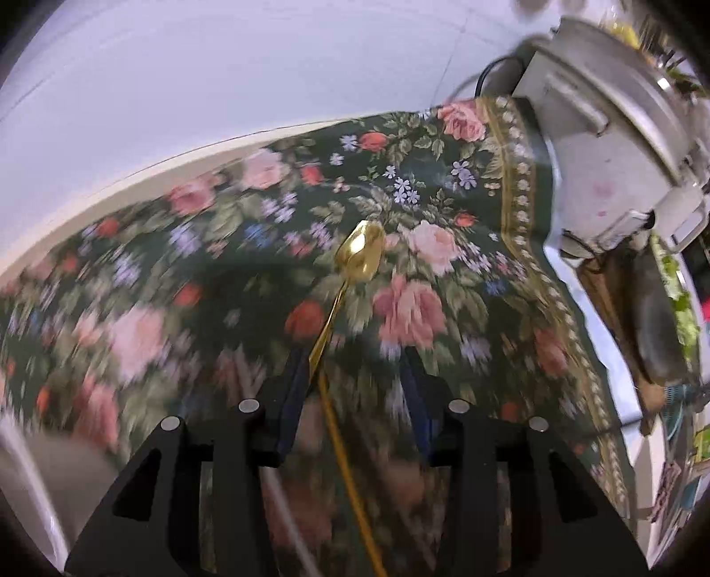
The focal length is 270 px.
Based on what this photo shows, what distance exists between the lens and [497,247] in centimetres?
26.0

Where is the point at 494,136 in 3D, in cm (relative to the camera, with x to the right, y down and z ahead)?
(13.2, -14.2, 20.6)

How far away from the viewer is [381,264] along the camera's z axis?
0.718 ft

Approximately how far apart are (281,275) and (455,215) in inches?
7.14

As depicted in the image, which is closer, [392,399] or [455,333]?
[392,399]

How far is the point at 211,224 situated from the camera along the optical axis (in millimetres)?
200

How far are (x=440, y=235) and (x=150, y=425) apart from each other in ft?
0.947

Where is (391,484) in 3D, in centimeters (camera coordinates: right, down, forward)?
(2.3, 12.7, 14.1)

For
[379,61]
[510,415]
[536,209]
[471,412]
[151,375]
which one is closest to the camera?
[471,412]

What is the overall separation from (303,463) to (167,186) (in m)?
0.244

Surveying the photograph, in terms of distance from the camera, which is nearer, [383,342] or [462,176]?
[383,342]

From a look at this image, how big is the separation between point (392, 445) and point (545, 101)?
13.07 inches

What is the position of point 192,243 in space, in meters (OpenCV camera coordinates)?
(-0.132, -0.035, 0.191)

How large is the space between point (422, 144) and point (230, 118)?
17.4cm

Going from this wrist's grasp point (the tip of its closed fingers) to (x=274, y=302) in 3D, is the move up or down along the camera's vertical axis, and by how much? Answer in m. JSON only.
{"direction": "up", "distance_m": 0.023}

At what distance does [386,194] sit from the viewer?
0.817 ft

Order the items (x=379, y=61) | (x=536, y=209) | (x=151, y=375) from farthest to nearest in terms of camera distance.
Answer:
1. (x=536, y=209)
2. (x=379, y=61)
3. (x=151, y=375)

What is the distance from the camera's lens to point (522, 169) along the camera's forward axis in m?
0.213

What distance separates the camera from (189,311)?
169 mm

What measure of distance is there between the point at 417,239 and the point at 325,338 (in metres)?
0.124

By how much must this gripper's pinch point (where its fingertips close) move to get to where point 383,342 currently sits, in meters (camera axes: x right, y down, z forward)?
(0.020, 0.004, 0.056)

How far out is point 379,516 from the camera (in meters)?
0.131

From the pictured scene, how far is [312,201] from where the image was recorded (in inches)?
9.20

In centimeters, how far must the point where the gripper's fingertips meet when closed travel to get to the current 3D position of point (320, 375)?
5.1

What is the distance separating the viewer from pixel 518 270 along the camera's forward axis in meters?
0.250

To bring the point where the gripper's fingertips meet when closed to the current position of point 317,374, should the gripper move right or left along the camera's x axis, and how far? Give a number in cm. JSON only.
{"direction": "left", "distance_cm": 2.4}

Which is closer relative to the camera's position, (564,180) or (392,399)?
(392,399)
